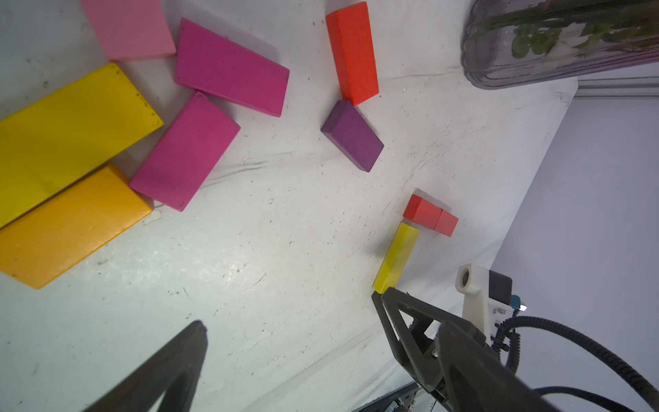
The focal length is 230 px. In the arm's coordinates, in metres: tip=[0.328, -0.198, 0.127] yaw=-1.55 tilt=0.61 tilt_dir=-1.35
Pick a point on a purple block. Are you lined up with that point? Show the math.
Purple block: pixel (352, 136)
Going straight down, the gripper lands at: (245, 231)
Offset right in the picture ≈ 0.089 m
Offset up in the picture ≈ 0.063 m
Picture right, in the arm's axes = (cos(yaw), sin(yaw)) = (cos(-1.55), sin(-1.55)) = (0.021, -1.000)
Picture up, in the arm's axes = (-sin(yaw), cos(yaw)) = (1.000, 0.021)
Move = offset right × picture right + offset up × picture up = 0.089 × (0.021, -1.000) + 0.063 × (1.000, 0.021) = (0.065, -0.088) m
Goal = tip + move = (0.328, -0.198) + (0.065, -0.088) = (0.393, -0.286) m
Distance to move = √(0.065² + (-0.088)²) = 0.109 m
Lined up (within 0.02 m)? 0.109 ≥ 0.02, so no
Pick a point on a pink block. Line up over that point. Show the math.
Pink block: pixel (127, 24)
Going straight down, the gripper lands at: (245, 231)
Offset right in the picture ≈ -0.044 m
Offset up in the picture ≈ 0.115 m
Picture right, in the arm's axes = (cos(yaw), sin(yaw)) = (cos(-1.55), sin(-1.55)) = (0.021, -1.000)
Picture up, in the arm's axes = (-sin(yaw), cos(yaw)) = (1.000, 0.021)
Move = offset right × picture right + offset up × picture up = -0.044 × (0.021, -1.000) + 0.115 × (1.000, 0.021) = (0.114, 0.046) m
Goal = tip + move = (0.328, -0.198) + (0.114, 0.046) = (0.442, -0.152) m
Distance to move = √(0.114² + 0.046²) = 0.123 m
Lined up already (within 0.02 m)? 0.123 ≥ 0.02, so no
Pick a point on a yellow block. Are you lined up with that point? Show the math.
Yellow block: pixel (71, 131)
Going straight down, the gripper lands at: (245, 231)
Offset right in the picture ≈ -0.072 m
Offset up in the picture ≈ 0.074 m
Picture right, in the arm's axes = (cos(yaw), sin(yaw)) = (cos(-1.55), sin(-1.55)) = (0.021, -1.000)
Picture up, in the arm's axes = (-sin(yaw), cos(yaw)) = (1.000, 0.021)
Move = offset right × picture right + offset up × picture up = -0.072 × (0.021, -1.000) + 0.074 × (1.000, 0.021) = (0.072, 0.074) m
Goal = tip + move = (0.328, -0.198) + (0.072, 0.074) = (0.400, -0.124) m
Distance to move = √(0.072² + 0.074²) = 0.103 m
Lined up (within 0.02 m)? 0.103 ≥ 0.02, so no
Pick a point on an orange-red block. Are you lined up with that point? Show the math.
Orange-red block: pixel (352, 54)
Going straight down, the gripper lands at: (245, 231)
Offset right in the picture ≈ 0.085 m
Offset up in the picture ≈ 0.117 m
Picture right, in the arm's axes = (cos(yaw), sin(yaw)) = (cos(-1.55), sin(-1.55)) = (0.021, -1.000)
Picture up, in the arm's axes = (-sin(yaw), cos(yaw)) = (1.000, 0.021)
Move = offset right × picture right + offset up × picture up = 0.085 × (0.021, -1.000) + 0.117 × (1.000, 0.021) = (0.119, -0.083) m
Goal = tip + move = (0.328, -0.198) + (0.119, -0.083) = (0.447, -0.281) m
Distance to move = √(0.119² + (-0.083)²) = 0.145 m
Lined up (within 0.02 m)? 0.145 ≥ 0.02, so no
